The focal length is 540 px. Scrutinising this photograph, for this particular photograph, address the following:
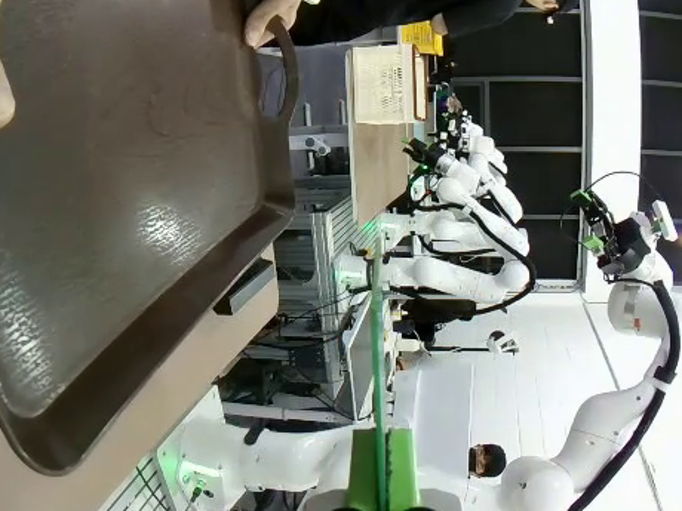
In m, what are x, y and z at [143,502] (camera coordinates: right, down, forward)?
(-0.355, 0.423, 0.822)

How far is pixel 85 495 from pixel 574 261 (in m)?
5.895

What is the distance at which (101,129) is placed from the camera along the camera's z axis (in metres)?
0.321

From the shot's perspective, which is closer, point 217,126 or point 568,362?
point 217,126

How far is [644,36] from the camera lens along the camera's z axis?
4.614m

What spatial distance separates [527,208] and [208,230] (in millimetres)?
5683

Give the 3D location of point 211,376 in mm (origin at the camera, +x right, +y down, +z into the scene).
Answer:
(-213, 195, 839)

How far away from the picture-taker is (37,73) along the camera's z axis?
26.7cm

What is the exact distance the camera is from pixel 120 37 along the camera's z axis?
1.093 ft

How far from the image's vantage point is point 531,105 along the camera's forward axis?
5355 mm

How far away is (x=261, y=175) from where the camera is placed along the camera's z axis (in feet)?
1.736

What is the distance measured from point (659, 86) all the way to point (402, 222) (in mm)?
3905

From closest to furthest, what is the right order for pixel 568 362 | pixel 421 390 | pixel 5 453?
pixel 5 453, pixel 421 390, pixel 568 362

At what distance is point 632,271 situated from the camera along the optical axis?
0.869 m

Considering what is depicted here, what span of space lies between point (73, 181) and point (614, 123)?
18.867ft

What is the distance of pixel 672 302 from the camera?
813 mm

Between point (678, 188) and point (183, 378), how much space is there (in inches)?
225.45

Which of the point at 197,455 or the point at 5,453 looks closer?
the point at 5,453

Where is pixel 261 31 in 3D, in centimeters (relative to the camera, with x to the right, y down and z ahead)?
(-8.1, -22.2, 49.6)

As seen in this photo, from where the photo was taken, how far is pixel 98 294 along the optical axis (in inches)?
12.46

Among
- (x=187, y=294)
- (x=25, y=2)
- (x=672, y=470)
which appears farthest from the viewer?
(x=672, y=470)

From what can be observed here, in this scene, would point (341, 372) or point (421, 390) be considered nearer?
point (341, 372)

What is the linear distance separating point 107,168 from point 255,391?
2278 mm
